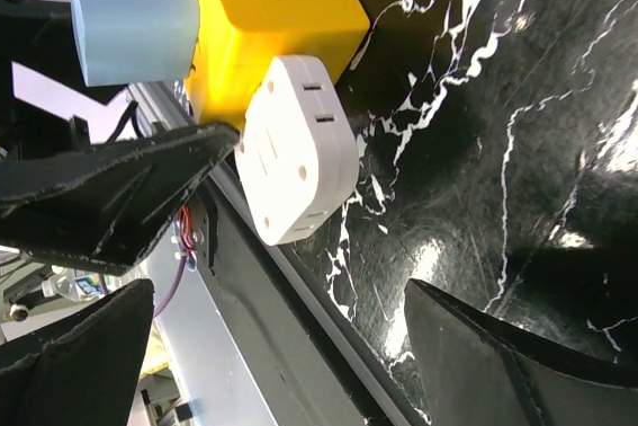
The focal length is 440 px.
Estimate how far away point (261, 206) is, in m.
0.18
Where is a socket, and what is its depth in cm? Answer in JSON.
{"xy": [278, 18], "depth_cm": 15.2}
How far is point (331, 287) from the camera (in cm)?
23.8
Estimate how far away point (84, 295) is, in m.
0.85
